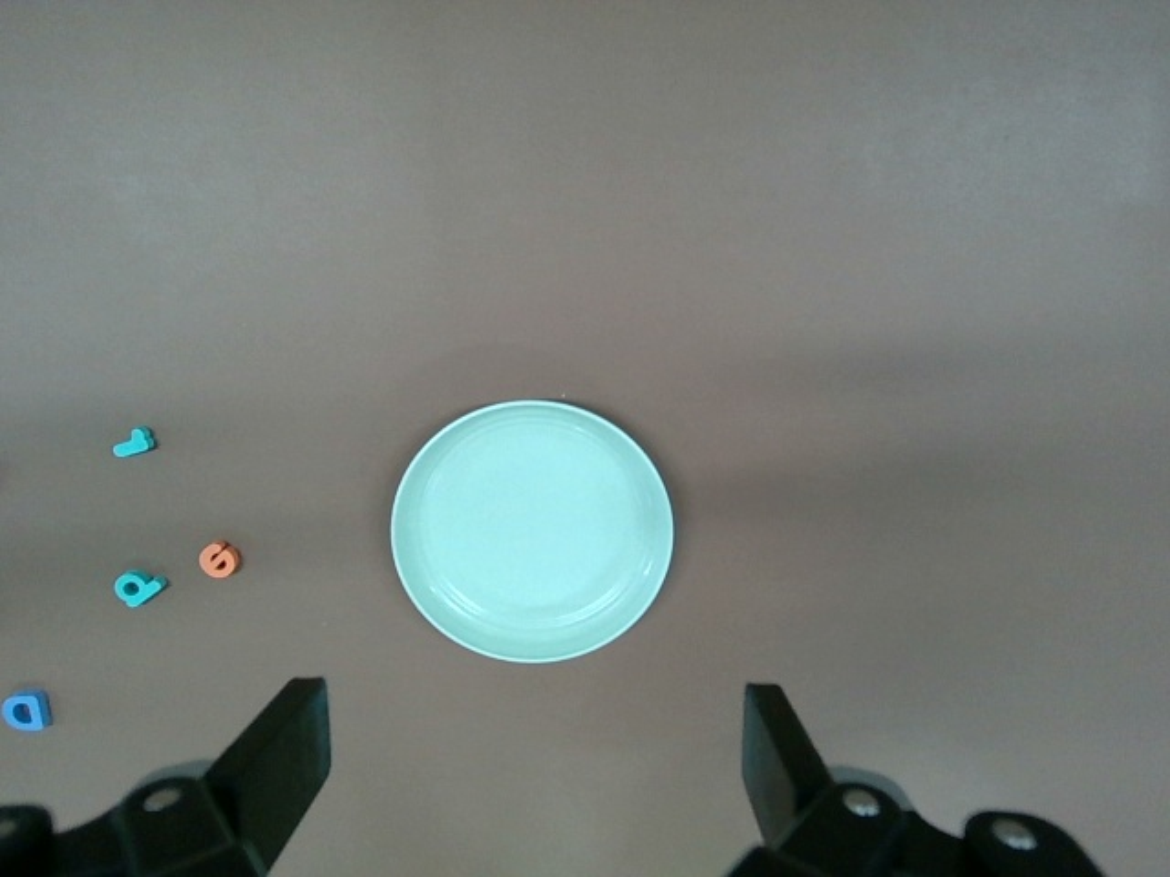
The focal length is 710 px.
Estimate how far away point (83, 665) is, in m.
0.54
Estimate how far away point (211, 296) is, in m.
0.47
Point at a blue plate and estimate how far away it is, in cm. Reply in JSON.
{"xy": [534, 525], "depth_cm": 50.8}
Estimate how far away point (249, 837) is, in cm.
11.6
